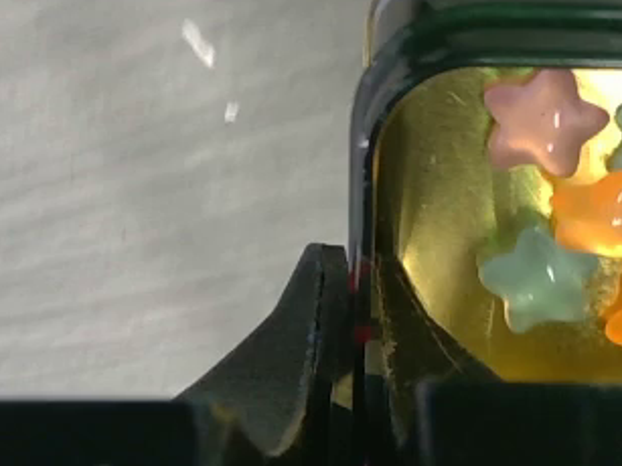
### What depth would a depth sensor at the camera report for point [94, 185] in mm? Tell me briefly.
Somewhere near 217 mm.

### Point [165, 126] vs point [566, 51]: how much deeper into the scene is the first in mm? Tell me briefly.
It's 99 mm farther away.

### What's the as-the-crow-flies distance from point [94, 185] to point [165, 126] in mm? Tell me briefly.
It comes to 29 mm.

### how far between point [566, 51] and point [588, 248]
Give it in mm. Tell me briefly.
They're about 51 mm apart.

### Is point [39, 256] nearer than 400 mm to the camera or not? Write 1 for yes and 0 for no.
1

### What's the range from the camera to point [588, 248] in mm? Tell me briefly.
Around 143 mm.

